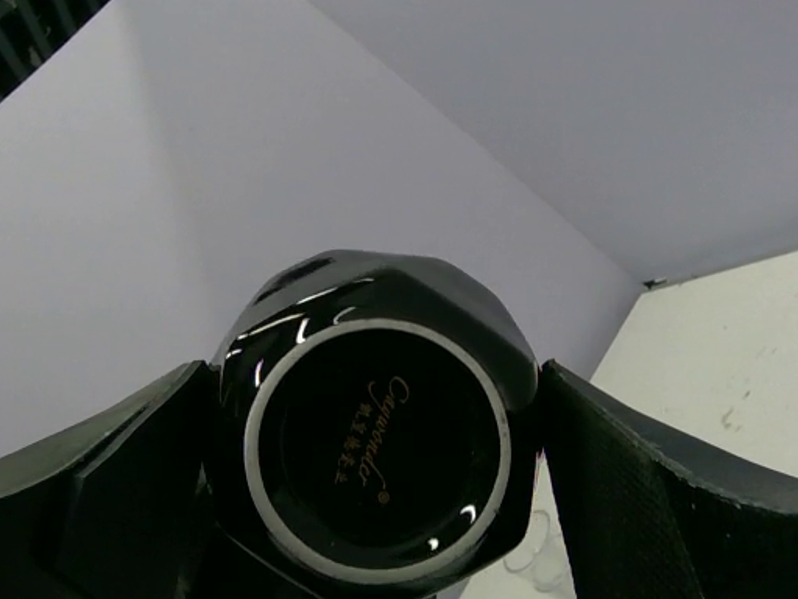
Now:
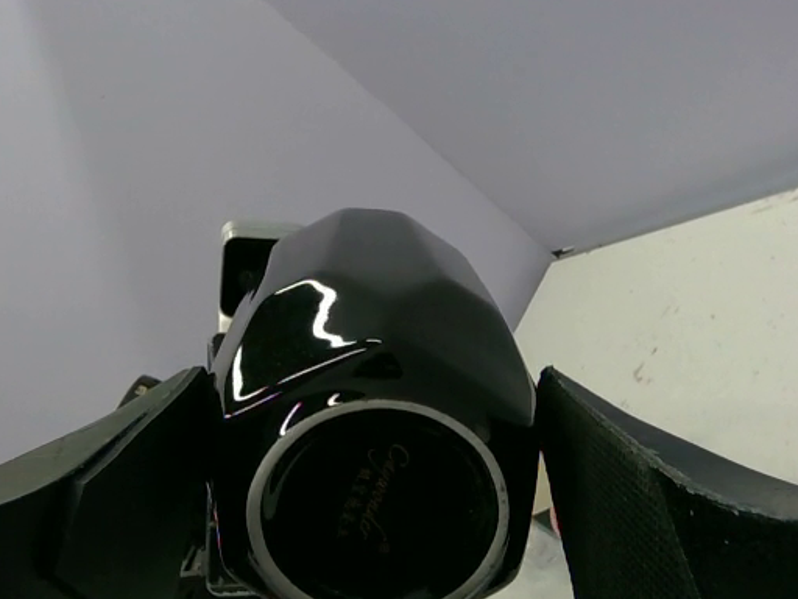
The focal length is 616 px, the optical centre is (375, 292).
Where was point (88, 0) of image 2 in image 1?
[183, 40]
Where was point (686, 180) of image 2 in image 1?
[790, 207]
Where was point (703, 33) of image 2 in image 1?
out of view
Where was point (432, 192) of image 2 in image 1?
[513, 219]
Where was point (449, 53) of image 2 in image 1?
[528, 78]
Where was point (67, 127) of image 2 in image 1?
[159, 157]
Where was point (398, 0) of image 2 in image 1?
[475, 27]
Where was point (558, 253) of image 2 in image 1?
[650, 284]
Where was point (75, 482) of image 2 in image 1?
on the gripper
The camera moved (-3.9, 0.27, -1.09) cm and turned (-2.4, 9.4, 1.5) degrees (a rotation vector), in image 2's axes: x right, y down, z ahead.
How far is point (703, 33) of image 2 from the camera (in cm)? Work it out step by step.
In image 1: out of view, so can't triangulate
Depth ≈ 60.3 cm
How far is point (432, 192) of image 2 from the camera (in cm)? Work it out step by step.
In image 1: (513, 219)
Lens distortion: small
Without the rotation = (513, 219) rotated by (2.4, -9.4, -1.5) degrees = (408, 192)
Disparity in x = 408 - 432 = -24 px
Pixels from centre = 408 - 375 = 33 px
Depth = (focal length * move right - pixels from centre * move ahead) / disparity = (616 * (-3.9) - 33 * (-1.09)) / (-24) = (-2402.4 - (-35.97)) / (-24) = -2366.43 / (-24) = 98.6 cm
